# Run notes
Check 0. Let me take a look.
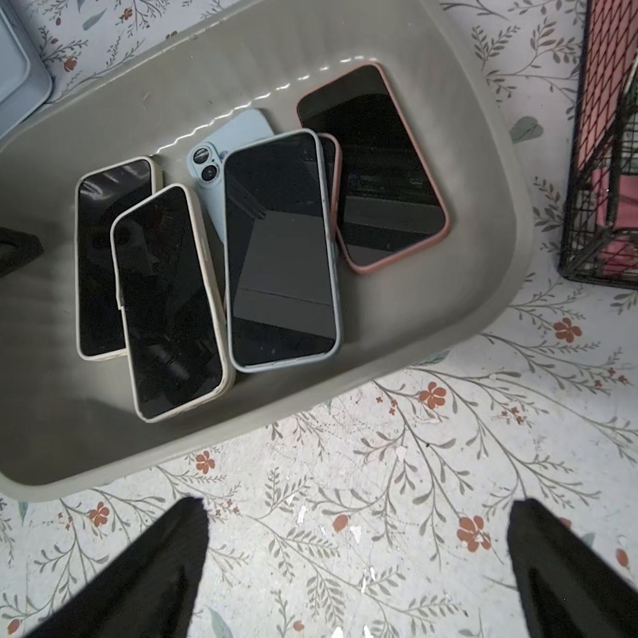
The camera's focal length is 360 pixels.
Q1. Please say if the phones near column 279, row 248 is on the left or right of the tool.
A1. left

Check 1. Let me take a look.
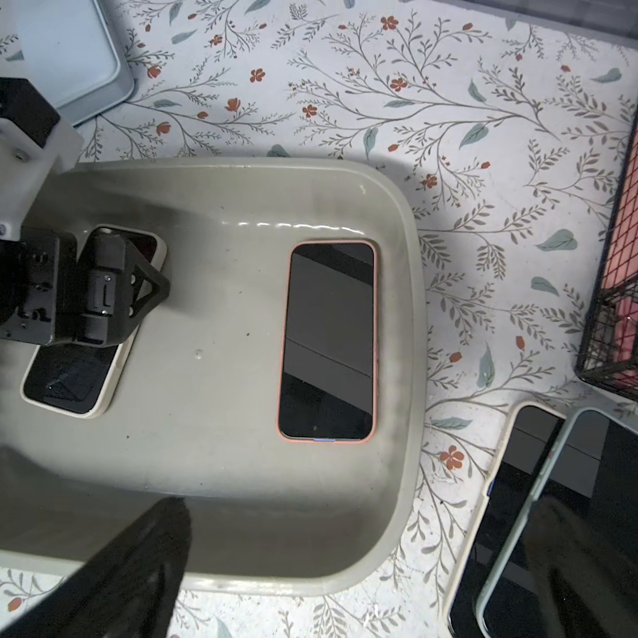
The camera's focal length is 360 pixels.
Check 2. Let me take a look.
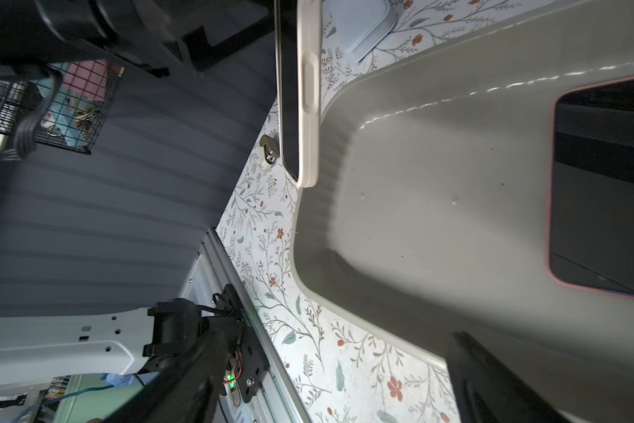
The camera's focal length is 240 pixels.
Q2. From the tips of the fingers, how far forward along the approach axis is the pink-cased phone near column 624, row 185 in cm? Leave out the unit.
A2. 10.1

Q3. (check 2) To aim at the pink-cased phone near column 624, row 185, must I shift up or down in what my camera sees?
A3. up

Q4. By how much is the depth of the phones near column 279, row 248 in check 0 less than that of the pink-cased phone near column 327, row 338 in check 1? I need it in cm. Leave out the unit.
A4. 4.0

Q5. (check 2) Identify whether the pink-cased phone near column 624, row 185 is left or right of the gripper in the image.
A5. right

